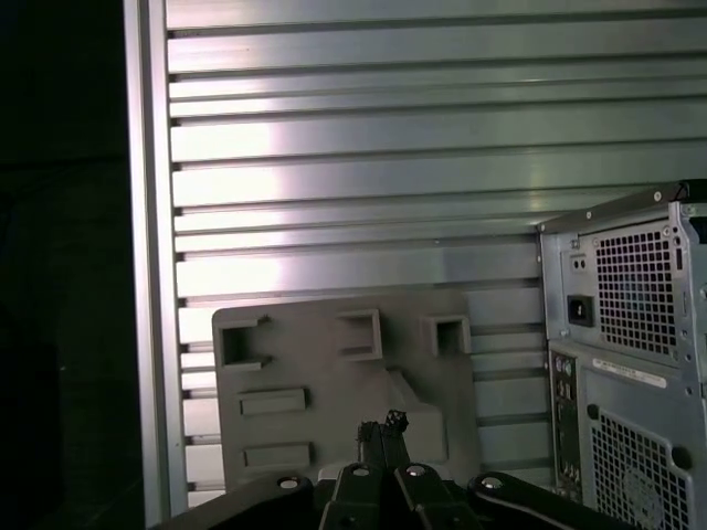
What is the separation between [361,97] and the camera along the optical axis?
38.4 centimetres

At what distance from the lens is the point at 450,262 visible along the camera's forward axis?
382 millimetres

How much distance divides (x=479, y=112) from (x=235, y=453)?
363 millimetres

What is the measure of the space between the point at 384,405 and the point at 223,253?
0.626 ft

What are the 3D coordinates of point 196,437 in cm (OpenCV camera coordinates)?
(-13.7, 14.6, 37.6)

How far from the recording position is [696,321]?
214mm

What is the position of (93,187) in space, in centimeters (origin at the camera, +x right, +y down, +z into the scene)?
(-70.2, -22.3, 116.9)

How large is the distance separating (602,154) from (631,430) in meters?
0.24

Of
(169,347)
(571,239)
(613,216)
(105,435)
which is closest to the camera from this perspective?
(613,216)

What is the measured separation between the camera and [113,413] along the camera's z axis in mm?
1161

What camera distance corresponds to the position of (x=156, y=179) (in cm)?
38.0

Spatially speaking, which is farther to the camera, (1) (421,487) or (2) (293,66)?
(2) (293,66)

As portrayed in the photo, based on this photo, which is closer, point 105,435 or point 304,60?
point 304,60

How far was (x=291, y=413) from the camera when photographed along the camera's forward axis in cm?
36.8

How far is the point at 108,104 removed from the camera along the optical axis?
1.17 meters

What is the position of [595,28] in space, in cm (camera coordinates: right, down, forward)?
(21.9, -21.9, 39.0)

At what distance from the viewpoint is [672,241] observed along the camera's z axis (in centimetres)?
22.5

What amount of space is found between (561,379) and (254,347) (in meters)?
0.26

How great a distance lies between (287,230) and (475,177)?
171 millimetres

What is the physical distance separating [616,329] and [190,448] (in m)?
0.35

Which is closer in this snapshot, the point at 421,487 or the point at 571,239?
the point at 421,487

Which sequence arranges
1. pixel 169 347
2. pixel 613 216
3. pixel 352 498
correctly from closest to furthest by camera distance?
1. pixel 352 498
2. pixel 613 216
3. pixel 169 347

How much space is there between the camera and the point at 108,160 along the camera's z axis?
1162 millimetres
